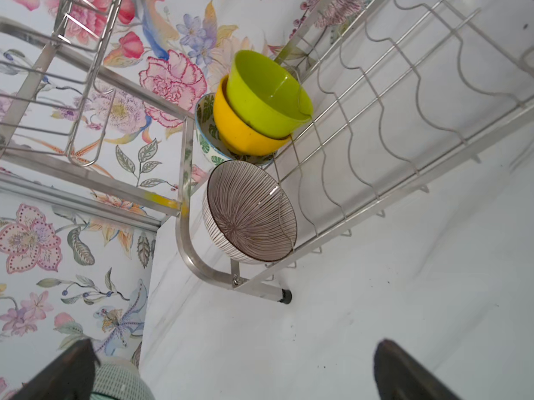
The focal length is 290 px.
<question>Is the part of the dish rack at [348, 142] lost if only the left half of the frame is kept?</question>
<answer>yes</answer>
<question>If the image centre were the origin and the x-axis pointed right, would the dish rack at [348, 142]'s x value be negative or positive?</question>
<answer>positive</answer>
